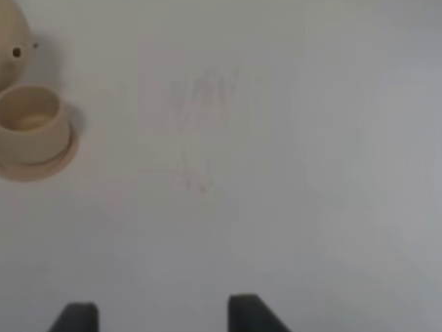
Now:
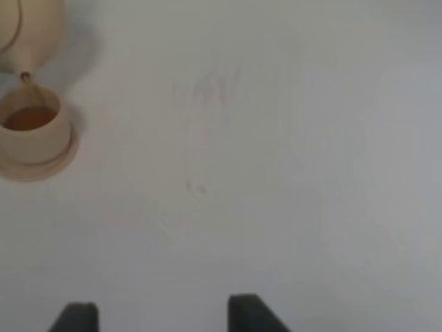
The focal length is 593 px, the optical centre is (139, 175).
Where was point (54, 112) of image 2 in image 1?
[53, 112]
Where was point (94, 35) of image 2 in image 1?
[93, 35]
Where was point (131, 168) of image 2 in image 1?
[130, 168]
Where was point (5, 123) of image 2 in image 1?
[4, 123]
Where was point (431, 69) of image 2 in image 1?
[430, 69]
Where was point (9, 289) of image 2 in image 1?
[8, 289]
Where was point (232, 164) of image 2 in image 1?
[231, 164]
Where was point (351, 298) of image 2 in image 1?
[350, 297]
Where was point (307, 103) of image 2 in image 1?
[306, 102]
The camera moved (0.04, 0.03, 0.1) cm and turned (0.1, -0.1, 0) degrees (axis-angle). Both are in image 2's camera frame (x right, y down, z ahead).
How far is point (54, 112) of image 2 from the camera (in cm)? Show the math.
In image 1: (53, 112)
Lens distortion: small
Without the rotation = (53, 112) rotated by (-0.1, 0.1, 0) degrees = (54, 113)
Parallax in y = 113 − 112 = 1 px, too small to triangulate
Depth ≈ 47.1 cm
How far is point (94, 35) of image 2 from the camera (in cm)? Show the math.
In image 1: (93, 35)
Lens distortion: small
Without the rotation = (93, 35) rotated by (-0.1, 0.1, 0) degrees = (94, 36)
Parallax in y = 36 − 35 = 1 px, too small to triangulate
Depth ≈ 57.3 cm
